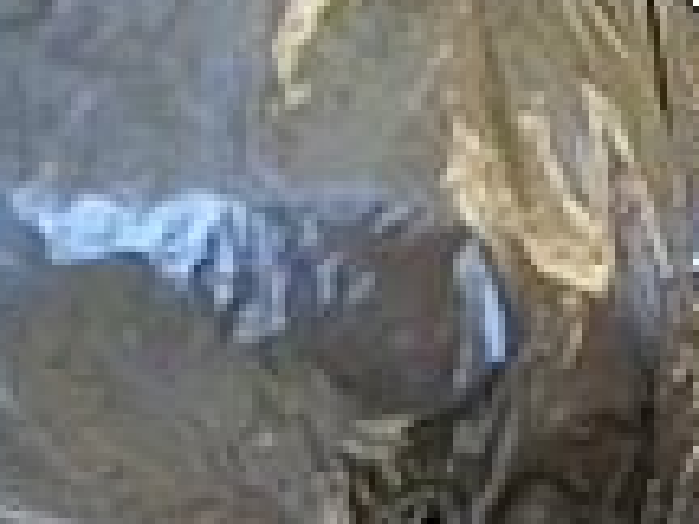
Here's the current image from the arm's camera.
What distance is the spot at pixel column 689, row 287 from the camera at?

The depth is 11.9 cm.

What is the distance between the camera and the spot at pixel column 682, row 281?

The camera is 11.8 cm from the spot at pixel column 682, row 281.

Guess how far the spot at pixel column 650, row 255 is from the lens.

Around 11.7 cm.

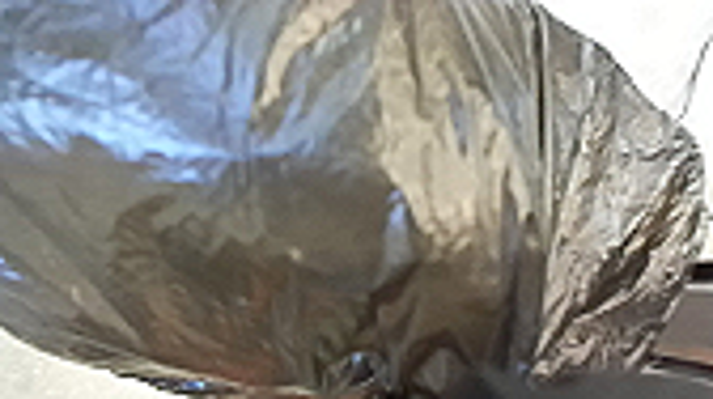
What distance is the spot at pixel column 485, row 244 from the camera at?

The depth is 11.5 cm.

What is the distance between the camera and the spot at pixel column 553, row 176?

The camera is 12.2 cm from the spot at pixel column 553, row 176.

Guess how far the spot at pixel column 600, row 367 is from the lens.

Around 14.1 cm.

